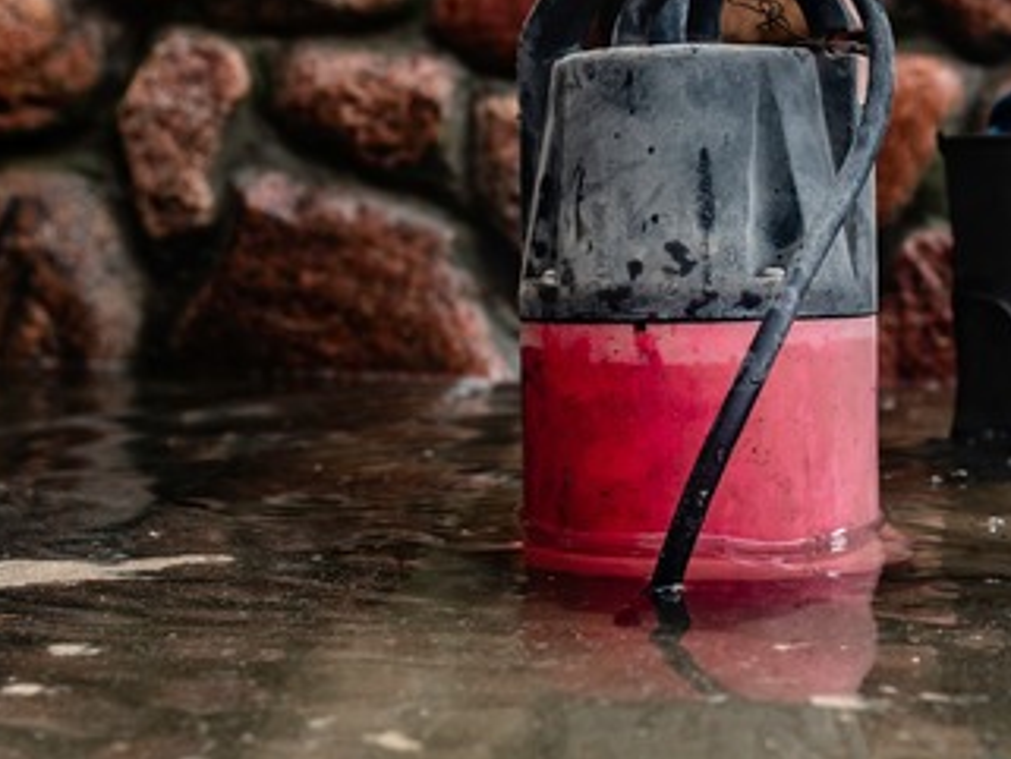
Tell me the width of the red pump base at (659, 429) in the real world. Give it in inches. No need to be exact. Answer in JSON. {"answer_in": 5}
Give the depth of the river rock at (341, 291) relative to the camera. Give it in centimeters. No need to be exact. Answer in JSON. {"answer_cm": 223}
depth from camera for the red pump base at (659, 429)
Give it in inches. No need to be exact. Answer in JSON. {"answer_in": 52}
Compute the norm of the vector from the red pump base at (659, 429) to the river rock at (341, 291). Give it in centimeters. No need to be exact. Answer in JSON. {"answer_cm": 96}
